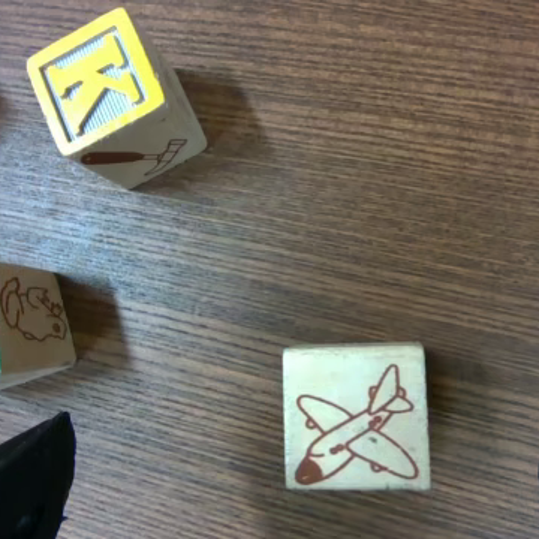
you're the gripper. is the yellow-faced cube seen at (119, 111) less than 0.22 meters from your fingertips? Answer yes or no. yes
